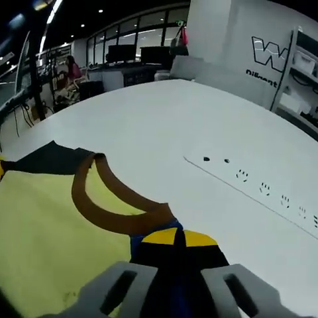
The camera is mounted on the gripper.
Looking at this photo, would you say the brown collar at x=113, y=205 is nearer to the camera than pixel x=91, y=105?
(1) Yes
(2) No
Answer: 1
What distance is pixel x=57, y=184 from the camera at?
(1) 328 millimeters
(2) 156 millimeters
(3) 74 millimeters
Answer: 2
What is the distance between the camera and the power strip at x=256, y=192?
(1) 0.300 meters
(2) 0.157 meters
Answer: 2
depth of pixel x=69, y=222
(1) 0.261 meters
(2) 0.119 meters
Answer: 2
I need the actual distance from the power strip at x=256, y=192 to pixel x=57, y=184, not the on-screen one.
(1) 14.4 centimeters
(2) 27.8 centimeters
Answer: 2
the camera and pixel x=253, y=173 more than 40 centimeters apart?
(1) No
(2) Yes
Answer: 1
